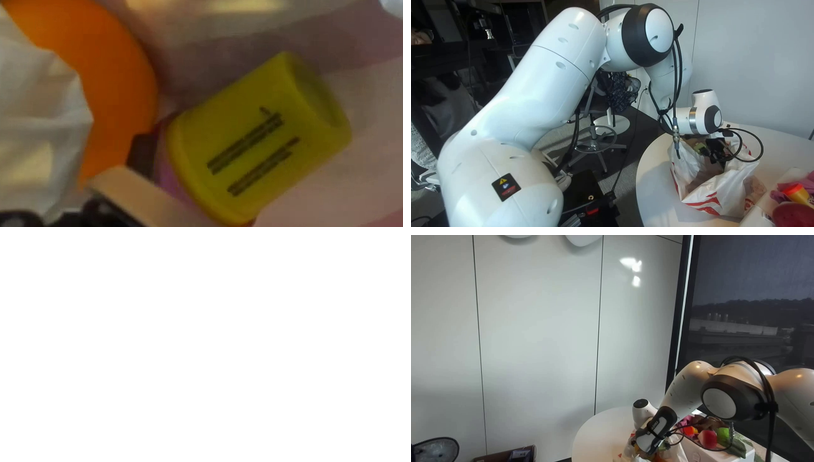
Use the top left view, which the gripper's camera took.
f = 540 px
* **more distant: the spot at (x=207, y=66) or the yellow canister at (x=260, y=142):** spot at (x=207, y=66)
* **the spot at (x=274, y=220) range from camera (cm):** 25
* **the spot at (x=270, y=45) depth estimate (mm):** 197
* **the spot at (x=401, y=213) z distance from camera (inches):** 9
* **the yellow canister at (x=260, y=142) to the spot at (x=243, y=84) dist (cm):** 2
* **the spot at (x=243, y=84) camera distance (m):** 0.18
